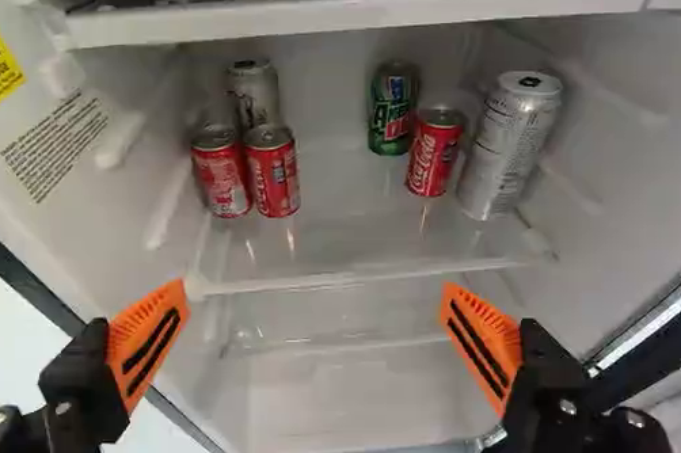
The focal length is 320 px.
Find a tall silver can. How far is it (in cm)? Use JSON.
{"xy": [510, 145], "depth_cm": 31.4}
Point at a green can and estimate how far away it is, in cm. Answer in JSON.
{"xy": [394, 109], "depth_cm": 43.8}
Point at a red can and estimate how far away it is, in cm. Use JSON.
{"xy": [434, 152], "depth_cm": 37.5}
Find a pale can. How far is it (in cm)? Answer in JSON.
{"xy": [255, 92], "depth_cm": 37.6}
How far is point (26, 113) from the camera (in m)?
0.161
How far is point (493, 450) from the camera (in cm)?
50.4
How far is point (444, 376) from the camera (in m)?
0.563
